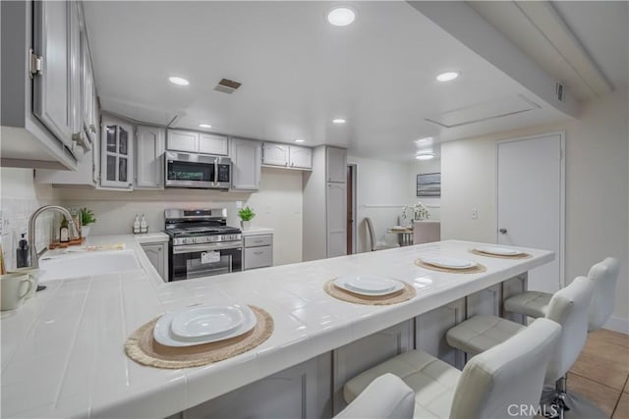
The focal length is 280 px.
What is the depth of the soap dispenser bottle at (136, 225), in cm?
338.5
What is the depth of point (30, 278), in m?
0.969
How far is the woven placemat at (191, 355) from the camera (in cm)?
66.8
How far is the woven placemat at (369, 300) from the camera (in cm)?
108.4
